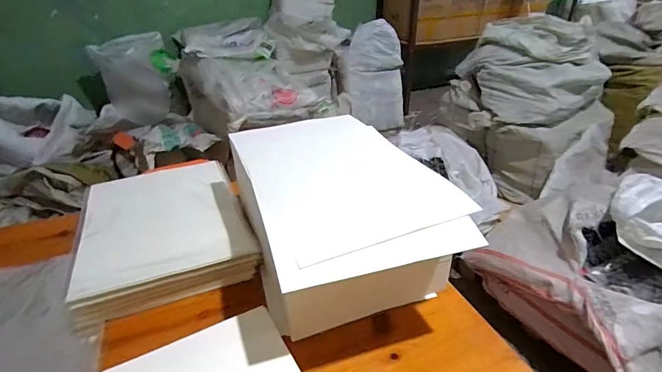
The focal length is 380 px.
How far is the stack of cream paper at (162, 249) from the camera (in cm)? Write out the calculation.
Edges: (66, 302), (254, 236)
Actual span ≈ 37.0 cm
Span in pixels = √((254 - 66)² + (302 - 236)²) = 199 px
Depth = focal length · actual span / span in pixels = 380 · 37.0 / 199 = 70.7 cm
